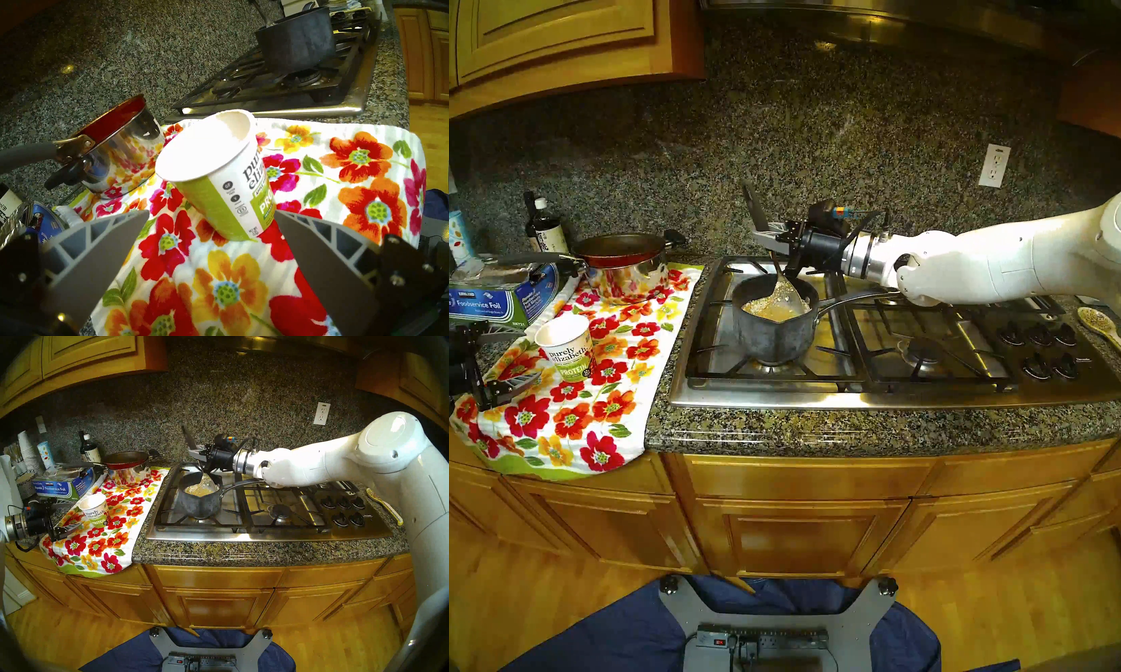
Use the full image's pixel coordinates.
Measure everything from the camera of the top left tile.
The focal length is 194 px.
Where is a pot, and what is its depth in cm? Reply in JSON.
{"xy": [296, 42], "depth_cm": 29.8}
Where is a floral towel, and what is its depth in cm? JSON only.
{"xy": [315, 183], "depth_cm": 18.4}
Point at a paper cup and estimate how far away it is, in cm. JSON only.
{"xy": [213, 166], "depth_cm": 11.9}
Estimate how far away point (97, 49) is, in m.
0.491
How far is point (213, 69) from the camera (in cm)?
77.3
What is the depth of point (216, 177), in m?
0.122
